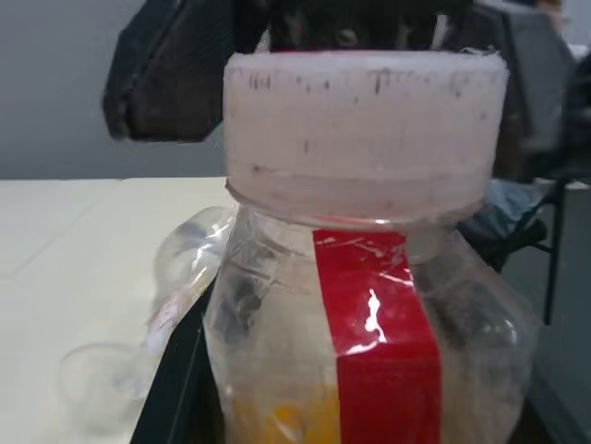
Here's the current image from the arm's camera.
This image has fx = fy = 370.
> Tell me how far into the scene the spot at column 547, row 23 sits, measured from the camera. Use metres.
0.061 metres
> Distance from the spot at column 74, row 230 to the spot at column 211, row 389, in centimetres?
44.1 centimetres
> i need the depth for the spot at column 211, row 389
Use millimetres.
62 millimetres
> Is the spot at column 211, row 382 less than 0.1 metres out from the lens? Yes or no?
Yes
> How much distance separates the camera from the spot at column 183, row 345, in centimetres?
6.5 centimetres
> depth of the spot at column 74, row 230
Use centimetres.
42.7 centimetres
